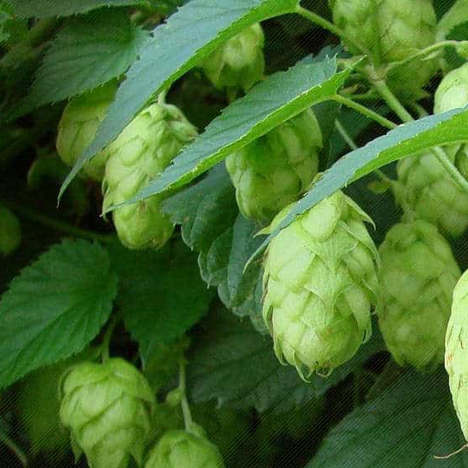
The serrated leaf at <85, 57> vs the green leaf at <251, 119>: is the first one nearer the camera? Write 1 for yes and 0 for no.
0
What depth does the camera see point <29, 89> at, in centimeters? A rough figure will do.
Point <29, 89> sits about 47 cm away.
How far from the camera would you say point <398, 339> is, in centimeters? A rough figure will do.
Estimated at 38 cm.
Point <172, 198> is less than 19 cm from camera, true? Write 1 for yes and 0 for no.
0
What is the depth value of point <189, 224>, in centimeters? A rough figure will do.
42 cm.
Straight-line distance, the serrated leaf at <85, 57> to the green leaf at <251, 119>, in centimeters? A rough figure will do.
They're about 11 cm apart.
